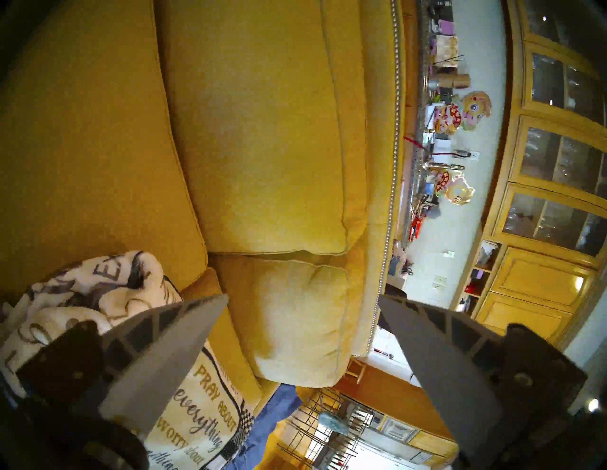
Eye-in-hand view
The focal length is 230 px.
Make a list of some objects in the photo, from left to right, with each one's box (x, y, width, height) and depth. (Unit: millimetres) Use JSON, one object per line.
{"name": "yellow sofa", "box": [0, 0, 404, 407], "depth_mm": 372}
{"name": "blue cloth", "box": [225, 384, 77, 86], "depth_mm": 2472}
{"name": "metal rack", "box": [278, 388, 96, 82], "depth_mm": 3140}
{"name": "wooden kitchen cabinet", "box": [408, 431, 50, 26], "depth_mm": 2699}

